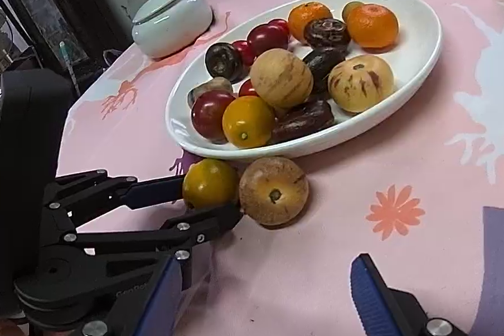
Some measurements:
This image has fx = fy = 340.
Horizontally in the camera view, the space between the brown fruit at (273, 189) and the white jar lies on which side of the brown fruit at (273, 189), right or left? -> Left.
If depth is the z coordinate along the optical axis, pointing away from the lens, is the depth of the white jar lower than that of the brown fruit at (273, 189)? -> No.
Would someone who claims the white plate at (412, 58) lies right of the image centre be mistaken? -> No.
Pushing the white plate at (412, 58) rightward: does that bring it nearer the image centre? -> No.
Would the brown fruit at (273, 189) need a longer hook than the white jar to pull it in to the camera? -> No.
